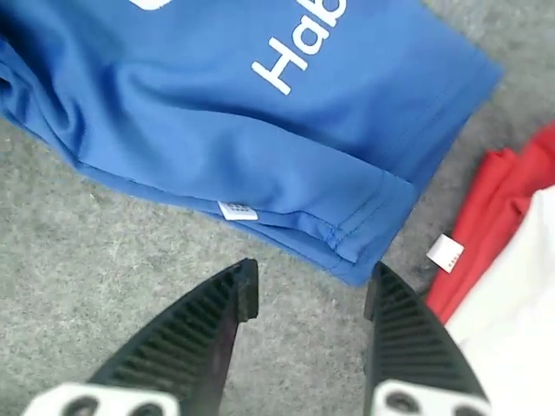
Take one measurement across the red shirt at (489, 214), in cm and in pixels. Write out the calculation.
Real size: about 3.0 cm
Endpoints: (465, 196), (513, 233)
Size in the image = sqrt((513 - 465)^2 + (233 - 196)^2) = 61 px
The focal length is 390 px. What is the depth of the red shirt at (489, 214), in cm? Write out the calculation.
Depth = focal length * real size / size in the image = 390 * 3.0 / 61 = 19.2 cm
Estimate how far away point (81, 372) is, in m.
0.227
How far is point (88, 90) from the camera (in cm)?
16.5
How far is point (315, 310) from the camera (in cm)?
22.3
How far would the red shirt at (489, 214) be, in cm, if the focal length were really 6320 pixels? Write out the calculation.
Depth = focal length * real size / size in the image = 6320 * 3.0 / 61 = 310.8 cm
